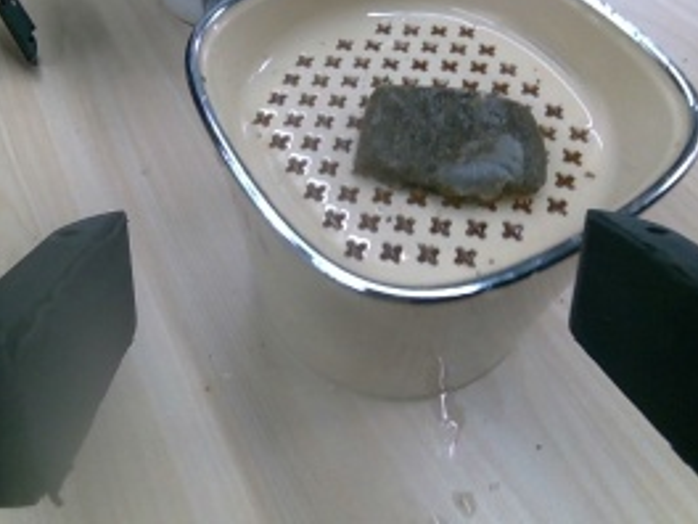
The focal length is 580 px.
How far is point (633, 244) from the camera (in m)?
0.084
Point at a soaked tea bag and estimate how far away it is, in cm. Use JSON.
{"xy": [450, 141], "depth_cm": 19.0}
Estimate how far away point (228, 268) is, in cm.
29.1
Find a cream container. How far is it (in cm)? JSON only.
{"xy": [368, 236], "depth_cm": 17.9}
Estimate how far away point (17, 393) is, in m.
0.063
